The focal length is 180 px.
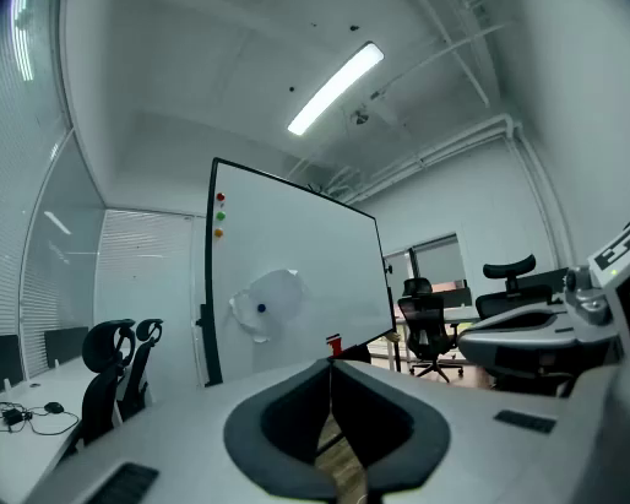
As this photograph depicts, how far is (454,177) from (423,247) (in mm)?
1129

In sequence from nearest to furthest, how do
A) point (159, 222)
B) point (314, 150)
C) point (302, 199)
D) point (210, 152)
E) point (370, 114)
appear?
1. point (302, 199)
2. point (159, 222)
3. point (370, 114)
4. point (210, 152)
5. point (314, 150)

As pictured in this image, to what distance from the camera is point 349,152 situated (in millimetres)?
3033

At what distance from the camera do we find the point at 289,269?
784mm

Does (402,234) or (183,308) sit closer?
(183,308)

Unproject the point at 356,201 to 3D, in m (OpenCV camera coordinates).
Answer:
(0.752, -0.945, 3.352)

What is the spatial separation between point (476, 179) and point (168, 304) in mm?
4227

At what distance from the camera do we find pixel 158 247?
197.8 cm

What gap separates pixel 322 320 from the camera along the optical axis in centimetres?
81.8

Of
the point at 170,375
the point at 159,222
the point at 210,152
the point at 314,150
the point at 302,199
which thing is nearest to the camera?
the point at 302,199

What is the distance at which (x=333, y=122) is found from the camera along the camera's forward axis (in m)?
2.462

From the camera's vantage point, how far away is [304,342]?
0.722 metres

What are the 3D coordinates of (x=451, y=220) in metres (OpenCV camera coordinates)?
(1.877, -0.480, 2.184)

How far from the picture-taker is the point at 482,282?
1.806 metres

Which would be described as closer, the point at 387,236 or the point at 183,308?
the point at 183,308

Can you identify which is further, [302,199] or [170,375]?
[170,375]

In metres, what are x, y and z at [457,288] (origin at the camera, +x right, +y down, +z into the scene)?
(1.953, 0.473, 2.091)

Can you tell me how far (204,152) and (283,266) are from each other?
9.261ft

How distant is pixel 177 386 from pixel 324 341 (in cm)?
231.4

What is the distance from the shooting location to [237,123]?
2.364 m

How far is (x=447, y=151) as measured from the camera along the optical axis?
1.987 metres

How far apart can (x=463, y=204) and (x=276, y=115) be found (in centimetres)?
285.1

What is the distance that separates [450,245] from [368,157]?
6.662 feet
